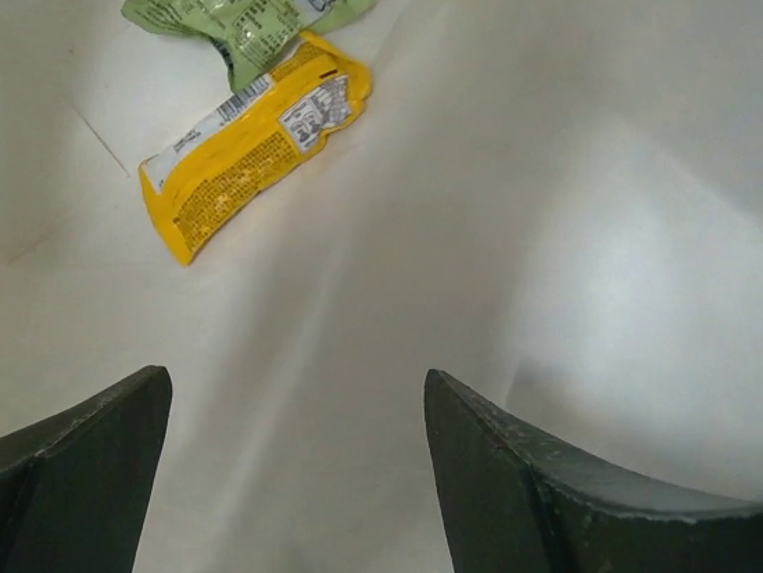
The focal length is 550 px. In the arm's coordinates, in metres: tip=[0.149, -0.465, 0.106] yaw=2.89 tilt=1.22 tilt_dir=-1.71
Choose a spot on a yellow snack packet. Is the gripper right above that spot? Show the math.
Yellow snack packet: at (280, 120)
Where the gripper would land: (383, 430)
Offset right in the image ≈ -0.039 m
Offset up in the image ≈ 0.145 m
Image right, in the arm's axes = (cos(yaw), sin(yaw)) = (cos(2.89), sin(2.89)) = (-0.969, 0.249)
Image up, in the arm's axes = (-sin(yaw), cos(yaw)) = (-0.249, -0.969)
Move = offset right × image right + offset up × image up = -0.039 × (-0.969, 0.249) + 0.145 × (-0.249, -0.969) = (0.002, -0.150) m
Target = tip + move = (0.149, -0.465) + (0.002, -0.150) = (0.151, -0.615) m
Distance to move = √(0.002² + (-0.150)²) = 0.150 m
Lined up (within 0.02 m)? 0.150 ≥ 0.02, so no
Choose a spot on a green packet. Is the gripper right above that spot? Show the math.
Green packet: at (250, 20)
Where the gripper would land: (383, 430)
Offset right in the image ≈ -0.052 m
Offset up in the image ≈ 0.197 m
Image right, in the arm's axes = (cos(yaw), sin(yaw)) = (cos(2.89), sin(2.89)) = (-0.969, 0.249)
Image up, in the arm's axes = (-sin(yaw), cos(yaw)) = (-0.249, -0.969)
Move = offset right × image right + offset up × image up = -0.052 × (-0.969, 0.249) + 0.197 × (-0.249, -0.969) = (0.001, -0.204) m
Target = tip + move = (0.149, -0.465) + (0.001, -0.204) = (0.150, -0.669) m
Distance to move = √(0.001² + (-0.204)²) = 0.204 m
Lined up (within 0.02 m)? 0.204 ≥ 0.02, so no
